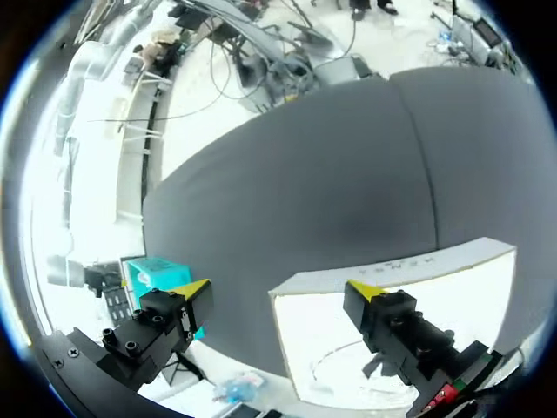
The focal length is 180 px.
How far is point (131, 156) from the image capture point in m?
2.414

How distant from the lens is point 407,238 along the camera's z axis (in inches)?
9.58

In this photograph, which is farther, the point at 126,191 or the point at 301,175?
the point at 126,191

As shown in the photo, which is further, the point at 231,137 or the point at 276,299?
the point at 231,137

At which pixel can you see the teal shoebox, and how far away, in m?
(152, 274), 0.446 m

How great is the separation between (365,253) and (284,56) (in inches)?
46.18

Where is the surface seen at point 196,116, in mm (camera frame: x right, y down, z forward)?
(-1029, -1207, 1886)

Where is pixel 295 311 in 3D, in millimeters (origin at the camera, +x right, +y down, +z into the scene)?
(31, 184, 312)

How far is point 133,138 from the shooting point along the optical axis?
2.227 metres

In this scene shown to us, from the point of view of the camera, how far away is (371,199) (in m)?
0.277

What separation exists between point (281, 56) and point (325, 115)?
0.924 meters

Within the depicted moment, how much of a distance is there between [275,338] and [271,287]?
145mm

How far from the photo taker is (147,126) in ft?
8.700

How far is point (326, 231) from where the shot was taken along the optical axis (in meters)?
0.319

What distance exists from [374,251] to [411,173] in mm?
143

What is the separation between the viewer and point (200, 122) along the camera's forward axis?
1812 millimetres

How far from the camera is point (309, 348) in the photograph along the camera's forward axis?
1.049 ft

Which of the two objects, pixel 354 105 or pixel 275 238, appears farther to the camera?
pixel 275 238

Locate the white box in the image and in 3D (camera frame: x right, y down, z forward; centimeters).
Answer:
(400, 271), at (16.2, 7.7, 19.8)
